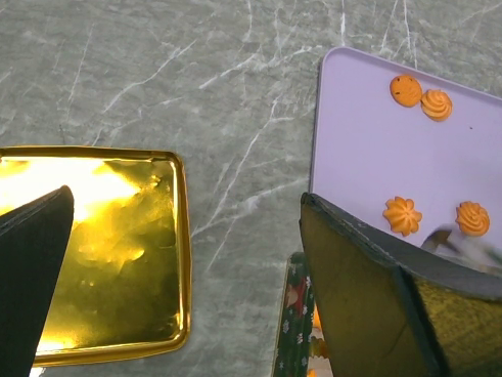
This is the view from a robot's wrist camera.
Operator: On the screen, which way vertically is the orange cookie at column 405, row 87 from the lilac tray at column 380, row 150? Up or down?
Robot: up
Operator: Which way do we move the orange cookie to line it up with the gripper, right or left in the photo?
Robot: left
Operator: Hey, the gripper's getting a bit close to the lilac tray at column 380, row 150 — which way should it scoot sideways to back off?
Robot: left
